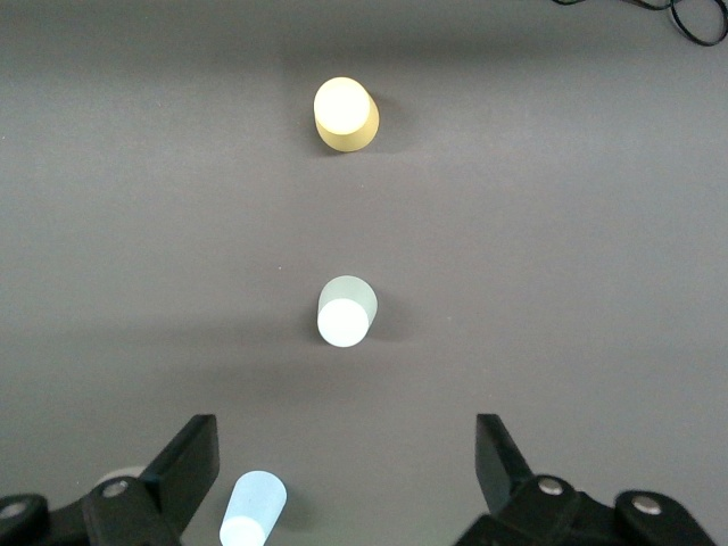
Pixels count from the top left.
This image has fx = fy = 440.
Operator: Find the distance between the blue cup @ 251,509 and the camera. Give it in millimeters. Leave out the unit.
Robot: 559
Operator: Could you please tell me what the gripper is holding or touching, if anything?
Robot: It doesn't appear to be holding anything.
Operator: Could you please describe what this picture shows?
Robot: A black two-fingered gripper is seen above a plain grey surface with a few pale, rounded cylinder-like objects on it and a thin black cable in a corner.
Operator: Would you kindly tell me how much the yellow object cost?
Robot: Sorry, the photo can't show its price.
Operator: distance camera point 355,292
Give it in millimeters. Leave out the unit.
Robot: 515
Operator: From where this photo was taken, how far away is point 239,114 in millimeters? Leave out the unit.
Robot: 532
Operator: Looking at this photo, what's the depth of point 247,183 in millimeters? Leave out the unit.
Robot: 546
